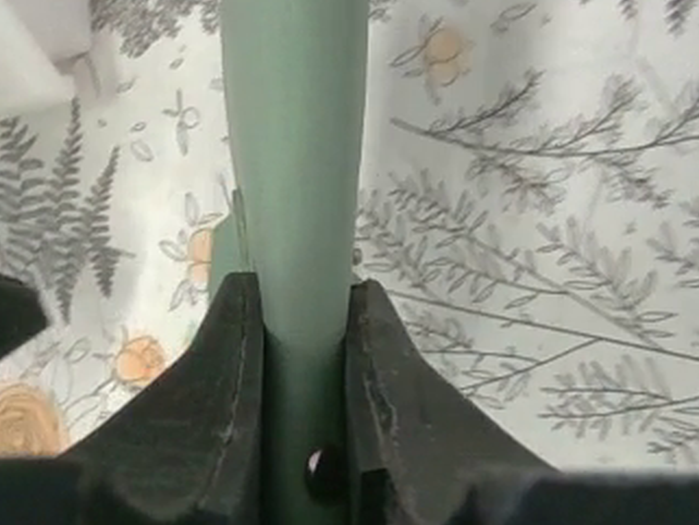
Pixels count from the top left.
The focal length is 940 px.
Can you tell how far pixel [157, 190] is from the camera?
301 mm
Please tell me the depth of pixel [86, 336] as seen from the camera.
310 mm
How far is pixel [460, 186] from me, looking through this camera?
258 mm
